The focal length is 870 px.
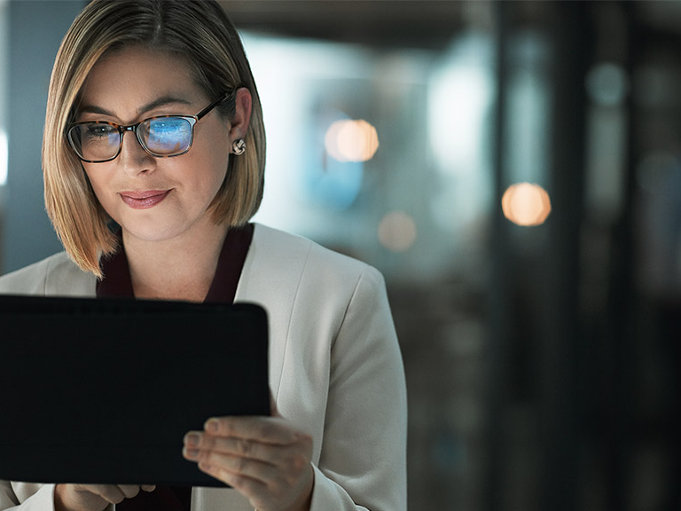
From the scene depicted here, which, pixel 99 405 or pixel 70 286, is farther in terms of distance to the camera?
pixel 70 286

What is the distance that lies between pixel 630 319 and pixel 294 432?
3.80m

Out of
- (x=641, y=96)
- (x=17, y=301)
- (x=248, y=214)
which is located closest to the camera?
(x=17, y=301)

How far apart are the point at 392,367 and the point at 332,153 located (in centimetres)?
336

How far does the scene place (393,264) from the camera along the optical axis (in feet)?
14.3

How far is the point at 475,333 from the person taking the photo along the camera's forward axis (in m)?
4.34

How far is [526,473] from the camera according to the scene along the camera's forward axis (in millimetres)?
4364

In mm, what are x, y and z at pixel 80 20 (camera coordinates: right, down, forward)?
(-234, -211, 791)

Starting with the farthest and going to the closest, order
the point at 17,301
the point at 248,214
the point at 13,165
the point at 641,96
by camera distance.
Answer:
the point at 641,96
the point at 13,165
the point at 248,214
the point at 17,301

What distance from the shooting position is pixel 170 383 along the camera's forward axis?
0.69 meters

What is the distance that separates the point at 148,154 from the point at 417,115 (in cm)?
362

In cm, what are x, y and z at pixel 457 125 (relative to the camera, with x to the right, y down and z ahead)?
(58, -64, 428)

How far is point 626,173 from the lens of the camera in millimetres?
4168

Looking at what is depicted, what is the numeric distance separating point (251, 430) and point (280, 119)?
3.41m

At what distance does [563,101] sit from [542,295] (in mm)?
951

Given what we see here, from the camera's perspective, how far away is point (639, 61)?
417 centimetres

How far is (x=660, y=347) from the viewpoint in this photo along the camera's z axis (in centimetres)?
417

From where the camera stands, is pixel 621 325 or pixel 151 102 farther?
pixel 621 325

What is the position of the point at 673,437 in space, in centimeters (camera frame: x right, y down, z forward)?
(163, 89, 422)

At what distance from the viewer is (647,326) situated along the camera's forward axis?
13.8 ft

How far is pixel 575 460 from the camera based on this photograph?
4.26m

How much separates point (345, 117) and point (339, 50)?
13.3 inches

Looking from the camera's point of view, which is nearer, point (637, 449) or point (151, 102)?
point (151, 102)
